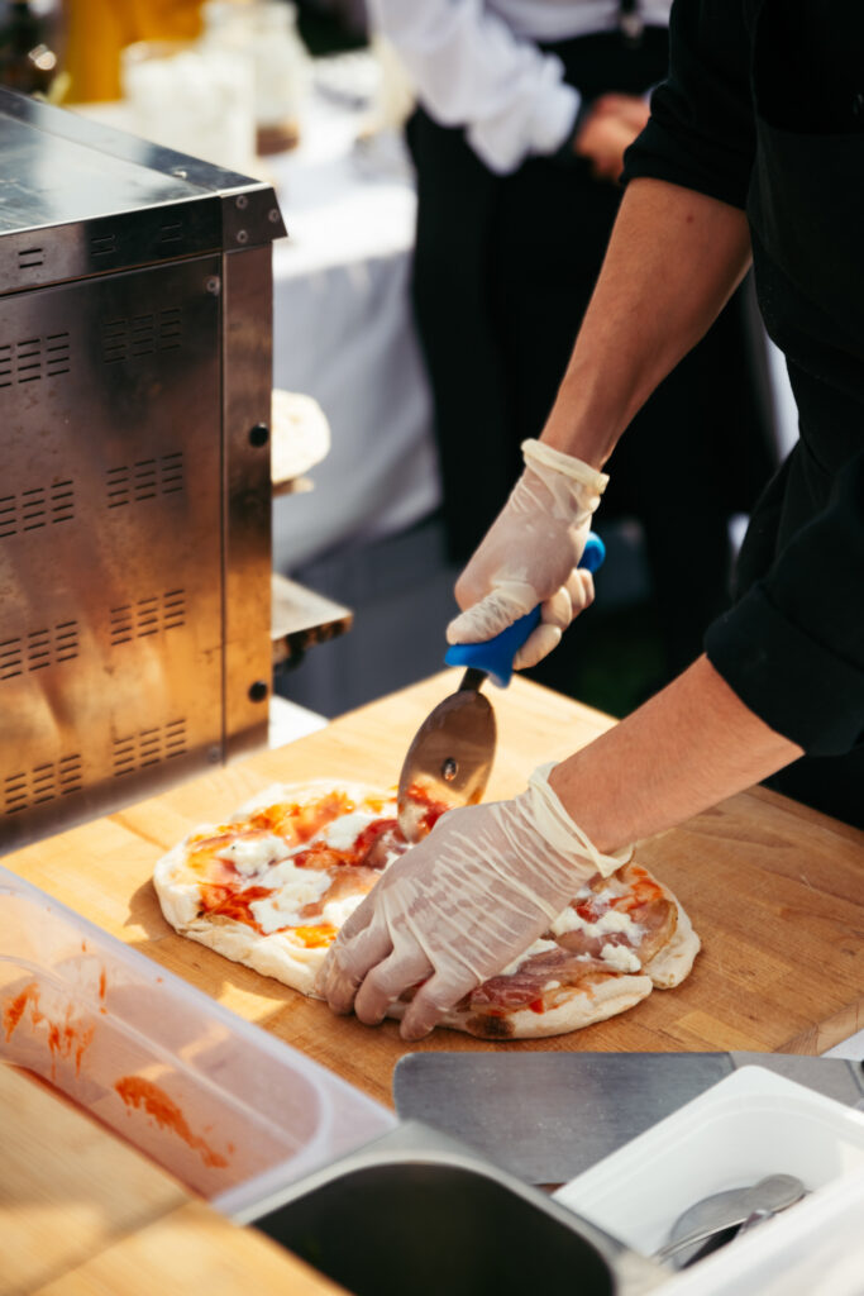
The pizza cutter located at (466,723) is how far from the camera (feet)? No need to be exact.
5 feet
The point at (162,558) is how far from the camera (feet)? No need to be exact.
5 feet
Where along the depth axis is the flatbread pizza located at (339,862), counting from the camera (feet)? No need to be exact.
5 feet
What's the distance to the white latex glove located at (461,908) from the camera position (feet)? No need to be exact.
4 feet
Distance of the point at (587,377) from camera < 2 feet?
No
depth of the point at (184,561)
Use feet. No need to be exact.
5 feet
